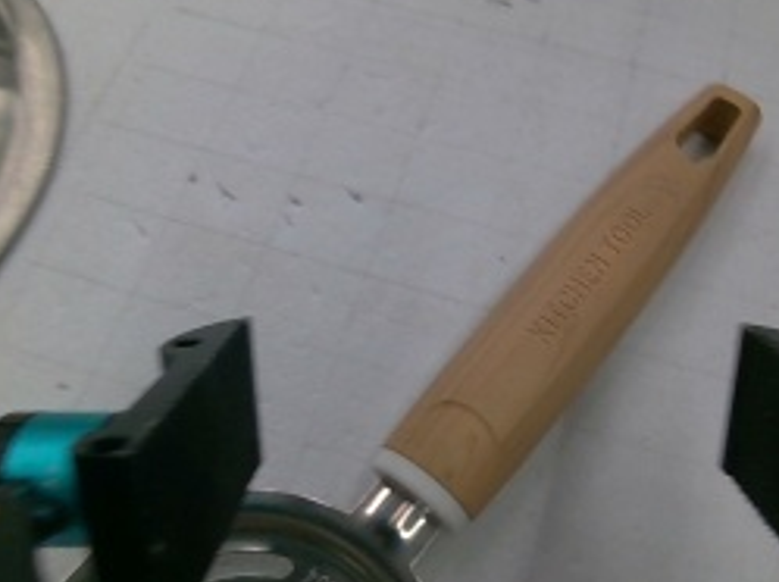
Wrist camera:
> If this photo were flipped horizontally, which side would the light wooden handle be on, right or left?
left
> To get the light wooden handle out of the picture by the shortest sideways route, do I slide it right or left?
right
